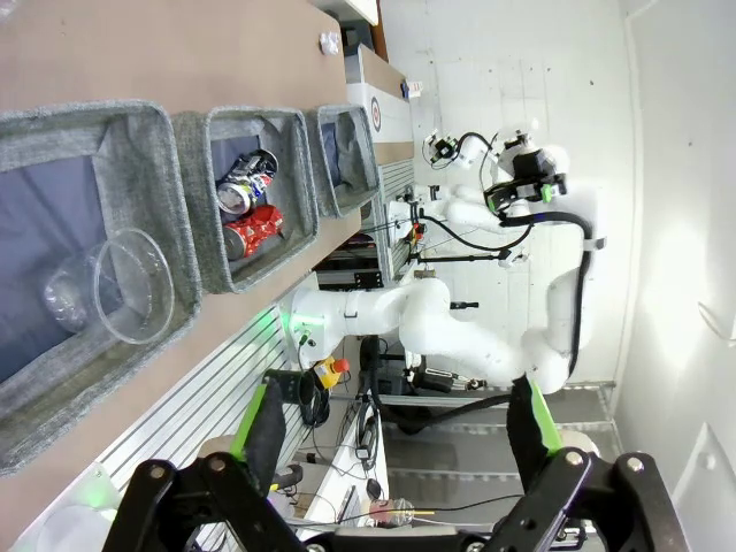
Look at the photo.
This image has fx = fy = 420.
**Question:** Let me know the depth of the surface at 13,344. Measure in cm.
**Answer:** 25.2 cm

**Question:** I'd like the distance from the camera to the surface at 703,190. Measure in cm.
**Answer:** 209.0 cm

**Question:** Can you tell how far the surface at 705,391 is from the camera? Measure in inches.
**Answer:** 79.4 in

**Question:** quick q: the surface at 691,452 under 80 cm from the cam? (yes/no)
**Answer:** no

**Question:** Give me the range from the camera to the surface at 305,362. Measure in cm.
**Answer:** 109.3 cm

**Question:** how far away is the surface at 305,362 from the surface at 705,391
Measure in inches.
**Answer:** 101.5 in

